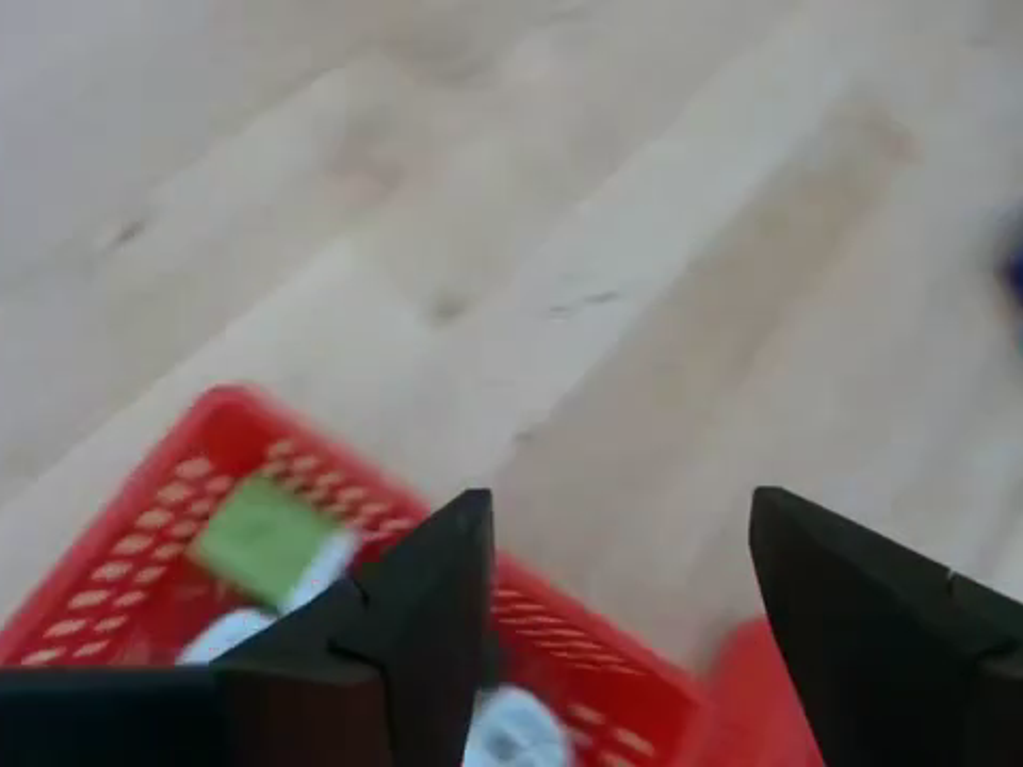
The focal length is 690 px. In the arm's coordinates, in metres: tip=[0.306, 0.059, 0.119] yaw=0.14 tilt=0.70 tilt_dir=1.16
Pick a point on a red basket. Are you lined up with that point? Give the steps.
Red basket: pixel (126, 599)
Spot straight below the gripper: (431, 533)
Offset right in the image ≈ -0.082 m
Offset up in the image ≈ -0.018 m
Image right, in the arm's axes = (cos(yaw), sin(yaw)) = (cos(0.14), sin(0.14)) = (0.990, 0.140)
Image up, in the arm's axes = (-sin(yaw), cos(yaw)) = (-0.140, 0.990)
Move = offset right × image right + offset up × image up = -0.082 × (0.990, 0.140) + (-0.018) × (-0.140, 0.990) = (-0.079, -0.029) m
Goal = tip + move = (0.306, 0.059) + (-0.079, -0.029) = (0.227, 0.030) m
Length of the move = √((-0.079)² + (-0.029)²) = 0.084 m
Lined up (within 0.02 m)? 0.084 ≥ 0.02, so no
